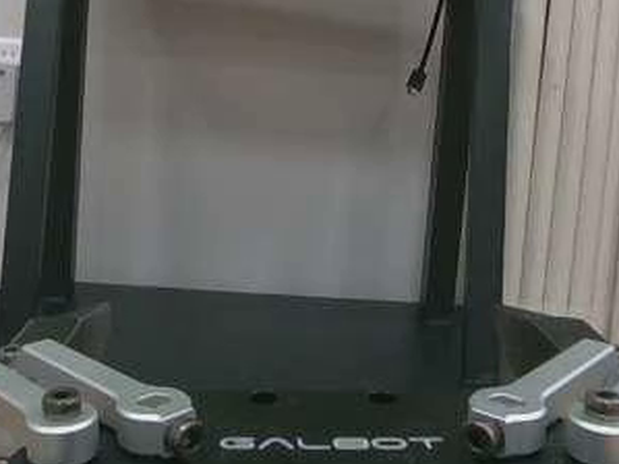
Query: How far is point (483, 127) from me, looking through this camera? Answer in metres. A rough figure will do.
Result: Point (483, 127) lies at roughly 0.94 metres from the camera.
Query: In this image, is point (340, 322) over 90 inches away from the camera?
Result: No.
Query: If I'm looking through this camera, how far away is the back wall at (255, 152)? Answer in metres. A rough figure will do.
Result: Measured from the camera, the back wall at (255, 152) is 1.21 metres away.
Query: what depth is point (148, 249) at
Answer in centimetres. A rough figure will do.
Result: The z-distance from the camera to point (148, 249) is 122 centimetres.
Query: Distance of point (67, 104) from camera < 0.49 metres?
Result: No.
